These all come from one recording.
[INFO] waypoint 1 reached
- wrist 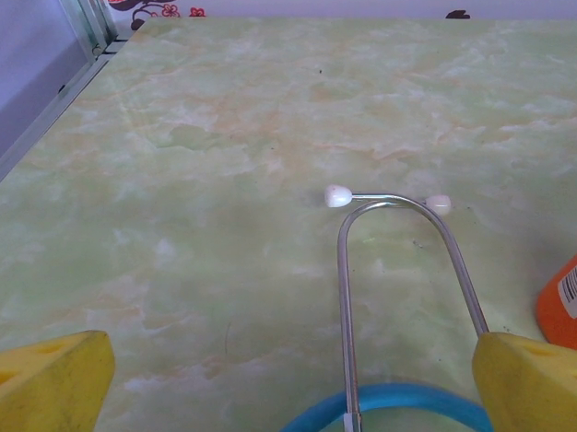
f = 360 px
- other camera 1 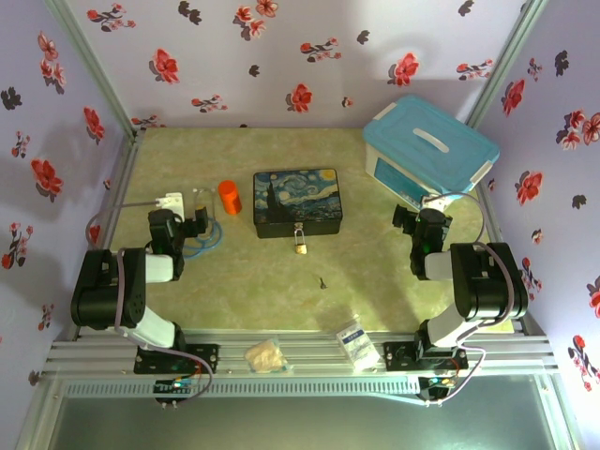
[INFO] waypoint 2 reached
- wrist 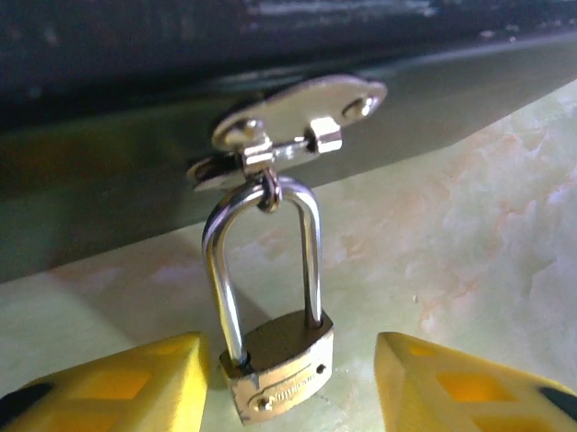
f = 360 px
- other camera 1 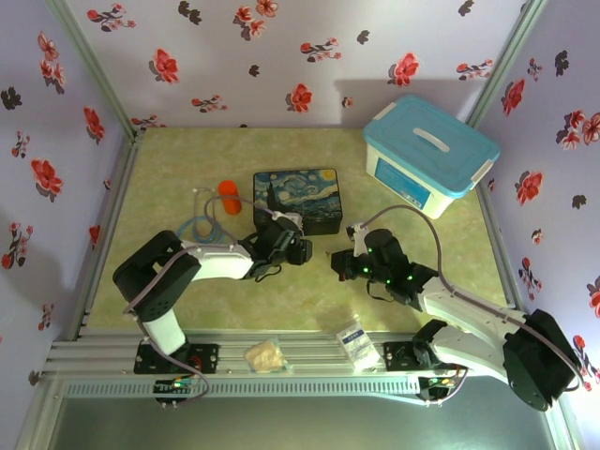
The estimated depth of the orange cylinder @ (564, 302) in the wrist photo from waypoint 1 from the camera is 14.7 cm.
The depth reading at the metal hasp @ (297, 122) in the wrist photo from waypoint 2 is 4.4 cm.
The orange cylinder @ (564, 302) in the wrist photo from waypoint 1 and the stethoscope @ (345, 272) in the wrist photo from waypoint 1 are 9.2 cm apart.
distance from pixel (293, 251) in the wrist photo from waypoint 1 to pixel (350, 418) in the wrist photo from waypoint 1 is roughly 8.5 cm
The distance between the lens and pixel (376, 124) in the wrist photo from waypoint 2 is 6.7 cm.
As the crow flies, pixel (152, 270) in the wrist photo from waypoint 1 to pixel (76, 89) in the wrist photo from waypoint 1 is 24.4 cm.
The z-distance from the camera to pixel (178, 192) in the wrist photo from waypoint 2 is 6.3 cm.
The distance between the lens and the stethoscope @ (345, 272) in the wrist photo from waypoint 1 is 18.5 cm.
